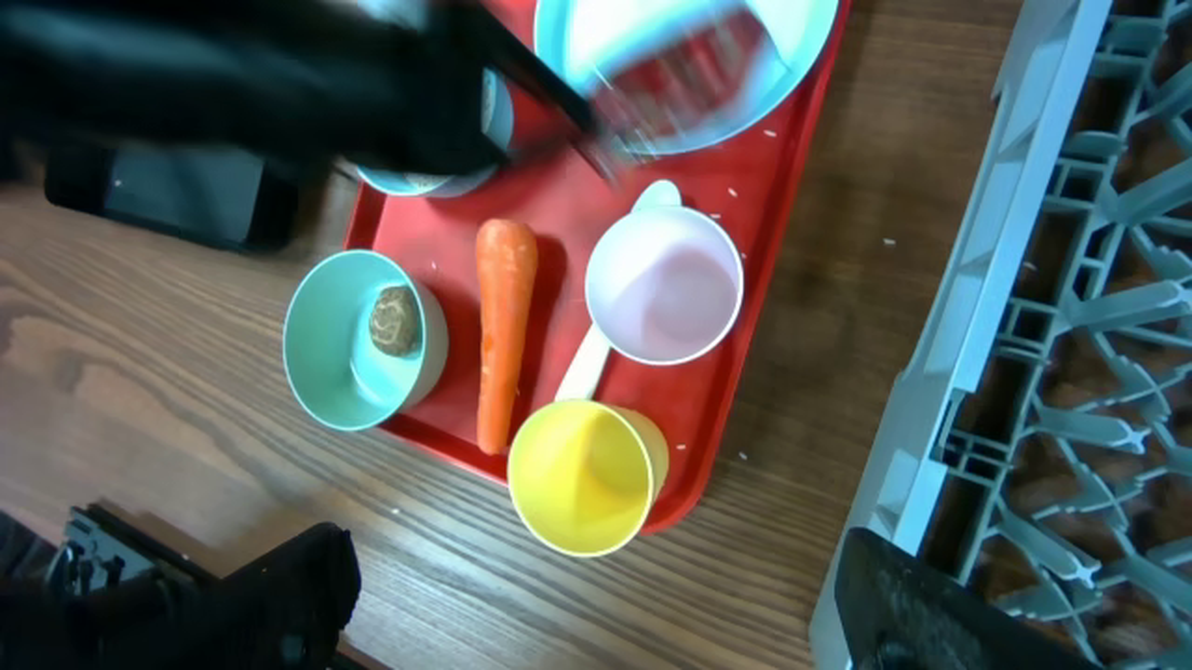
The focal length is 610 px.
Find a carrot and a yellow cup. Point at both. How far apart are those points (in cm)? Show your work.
Carrot: pixel (507, 248), depth ≈ 36.8 cm
Yellow cup: pixel (589, 458), depth ≈ 36.5 cm
Gap across the image ≈ 13.7 cm
Depth gap = 36.8 − 36.5 = 0.3 cm
Straight-line distance = √(gap across the image² + depth gap²) = √(13.7² + 0.3²) = 13.7 cm
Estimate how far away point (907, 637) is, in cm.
7.4
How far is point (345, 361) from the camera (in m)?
0.440
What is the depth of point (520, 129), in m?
0.412
